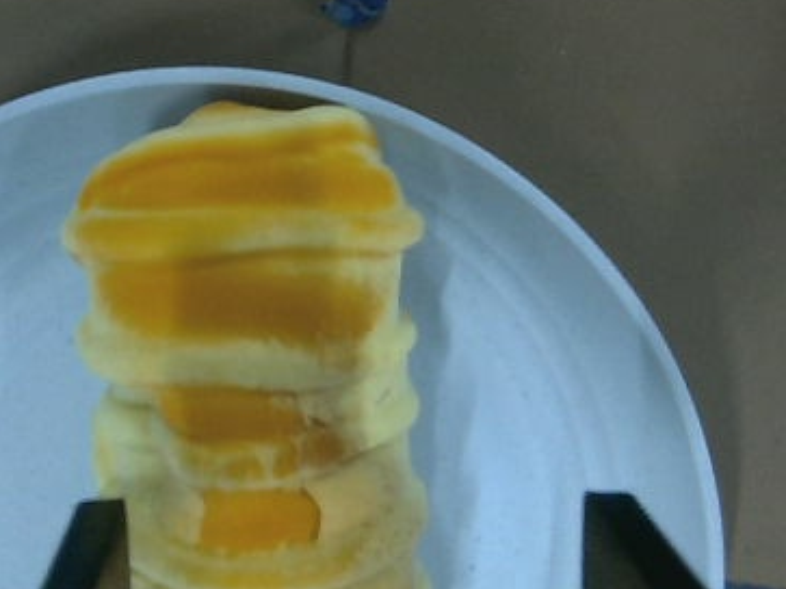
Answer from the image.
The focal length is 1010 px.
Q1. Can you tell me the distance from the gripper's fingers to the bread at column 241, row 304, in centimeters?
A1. about 4.2 cm

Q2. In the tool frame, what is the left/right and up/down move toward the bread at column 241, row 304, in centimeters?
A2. 1.8 cm left, 3.4 cm up

